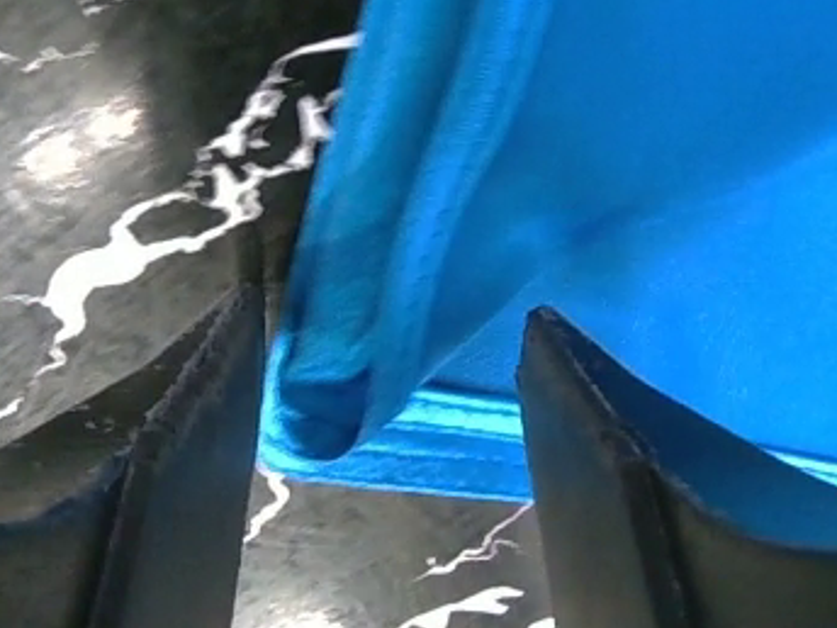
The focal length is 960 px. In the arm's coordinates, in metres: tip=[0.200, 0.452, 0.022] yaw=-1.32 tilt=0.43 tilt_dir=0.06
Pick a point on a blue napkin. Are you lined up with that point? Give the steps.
Blue napkin: pixel (757, 66)
Where the gripper would land: (384, 317)
Offset right in the picture ≈ 0.057 m
Offset up in the picture ≈ 0.038 m
Picture right, in the arm's axes = (cos(yaw), sin(yaw)) = (cos(-1.32), sin(-1.32)) = (0.248, -0.969)
Picture up, in the arm's axes = (-sin(yaw), cos(yaw)) = (0.969, 0.248)
Move = offset right × picture right + offset up × picture up = 0.057 × (0.248, -0.969) + 0.038 × (0.969, 0.248) = (0.051, -0.046) m
Target = tip + move = (0.200, 0.452) + (0.051, -0.046) = (0.251, 0.406) m
Distance to move = √(0.051² + (-0.046)²) = 0.069 m
Lined up (within 0.02 m)? 0.069 ≥ 0.02, so no
